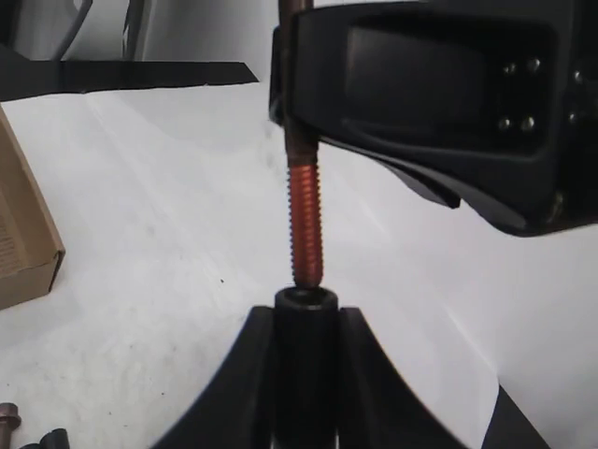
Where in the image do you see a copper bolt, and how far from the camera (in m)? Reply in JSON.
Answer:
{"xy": [306, 225], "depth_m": 0.110}

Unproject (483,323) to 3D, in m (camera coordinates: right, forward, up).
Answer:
(0.193, 0.489, -0.125)

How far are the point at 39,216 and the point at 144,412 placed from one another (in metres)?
0.14

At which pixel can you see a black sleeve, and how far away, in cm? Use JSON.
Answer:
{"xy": [307, 303], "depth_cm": 10.2}

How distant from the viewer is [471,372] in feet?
1.53

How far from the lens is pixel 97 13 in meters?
0.49

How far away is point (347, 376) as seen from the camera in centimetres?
9.6

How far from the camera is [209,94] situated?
1.859ft

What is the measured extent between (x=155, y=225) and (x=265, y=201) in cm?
12.5

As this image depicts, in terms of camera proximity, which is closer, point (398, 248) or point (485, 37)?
point (485, 37)

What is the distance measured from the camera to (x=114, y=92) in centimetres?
48.0

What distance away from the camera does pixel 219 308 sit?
378 mm

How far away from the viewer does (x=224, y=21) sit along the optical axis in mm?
662

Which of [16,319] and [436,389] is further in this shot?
[436,389]

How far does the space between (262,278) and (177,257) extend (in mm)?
77

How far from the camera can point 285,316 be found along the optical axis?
4.01 inches

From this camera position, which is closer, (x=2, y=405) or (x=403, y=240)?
(x=2, y=405)

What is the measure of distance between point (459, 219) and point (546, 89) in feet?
1.30

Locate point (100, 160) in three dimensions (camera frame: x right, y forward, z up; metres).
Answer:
(-0.177, 0.413, 0.039)
